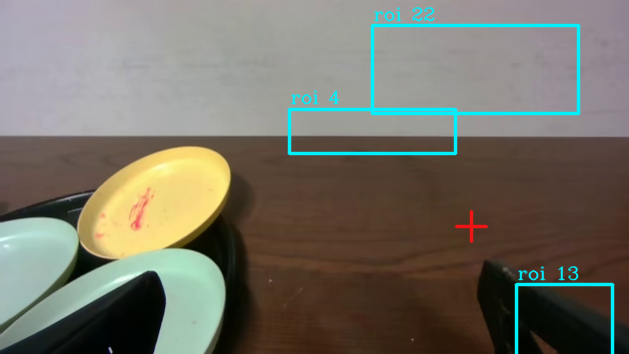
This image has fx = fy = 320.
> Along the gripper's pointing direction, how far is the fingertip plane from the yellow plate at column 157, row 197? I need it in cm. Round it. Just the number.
28
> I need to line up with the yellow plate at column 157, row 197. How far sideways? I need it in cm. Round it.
left: 20
